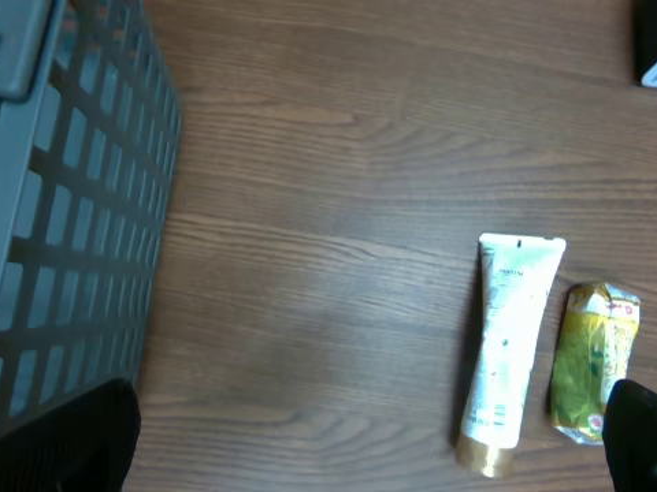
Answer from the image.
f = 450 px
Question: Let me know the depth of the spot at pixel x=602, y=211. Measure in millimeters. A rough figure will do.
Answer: 430 millimetres

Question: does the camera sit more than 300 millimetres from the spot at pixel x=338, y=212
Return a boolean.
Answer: true

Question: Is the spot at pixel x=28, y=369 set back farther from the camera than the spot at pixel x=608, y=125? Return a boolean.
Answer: false

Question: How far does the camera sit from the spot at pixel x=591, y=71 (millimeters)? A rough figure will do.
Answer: 447 millimetres

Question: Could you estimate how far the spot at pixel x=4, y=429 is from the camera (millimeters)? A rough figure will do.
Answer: 186 millimetres

